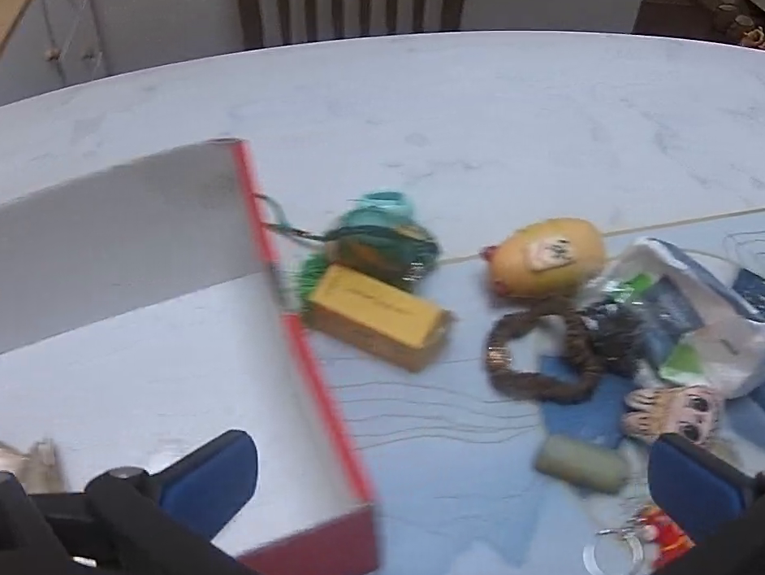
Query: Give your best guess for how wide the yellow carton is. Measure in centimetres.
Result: Approx. 4.0 cm
